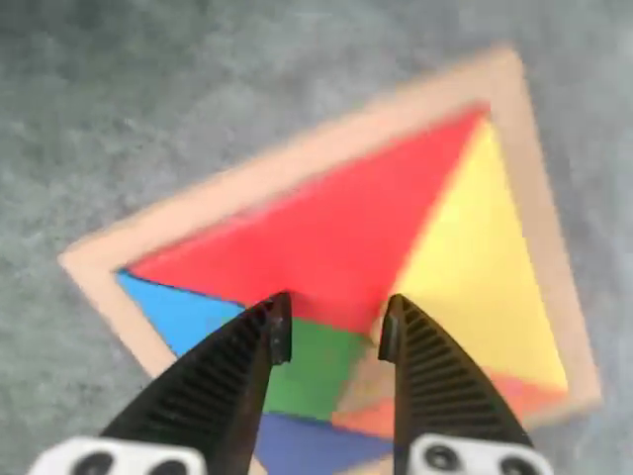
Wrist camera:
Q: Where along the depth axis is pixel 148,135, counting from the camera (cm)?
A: 12.0 cm.
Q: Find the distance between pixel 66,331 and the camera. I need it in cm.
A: 14.2 cm.
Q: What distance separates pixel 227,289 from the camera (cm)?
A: 13.6 cm.
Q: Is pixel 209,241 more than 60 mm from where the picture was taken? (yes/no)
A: Yes.
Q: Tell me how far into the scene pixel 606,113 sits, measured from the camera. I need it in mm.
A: 129 mm.
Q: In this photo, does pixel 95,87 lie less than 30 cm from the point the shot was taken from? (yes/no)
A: Yes.
